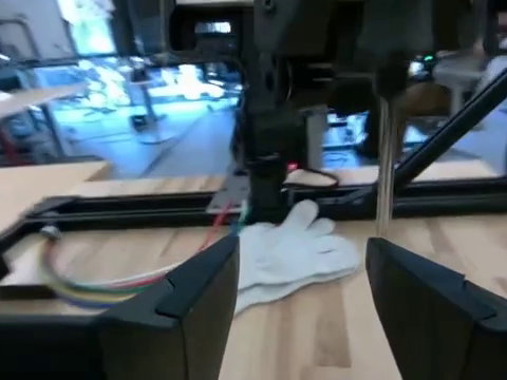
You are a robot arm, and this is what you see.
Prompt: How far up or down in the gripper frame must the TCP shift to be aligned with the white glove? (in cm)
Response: Down 13.8 centimeters

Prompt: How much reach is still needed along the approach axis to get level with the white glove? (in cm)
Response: 23.1 centimeters

